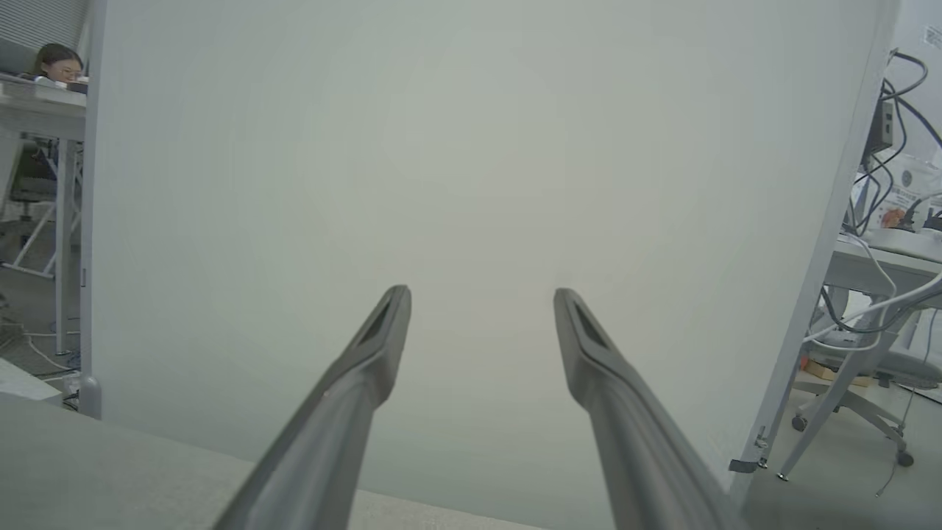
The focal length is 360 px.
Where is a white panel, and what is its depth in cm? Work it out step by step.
Location: (441, 183)
Edge pixels: (92, 265), (827, 265)
Size in the image = 827 - 92 = 735 px
Physical size ≈ 118.0 cm
Depth = focal length * physical size / size in the image = 360 * 118.0 / 735 = 57.8 cm
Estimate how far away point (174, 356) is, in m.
0.652
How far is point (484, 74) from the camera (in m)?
0.515
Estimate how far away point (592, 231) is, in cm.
52.7
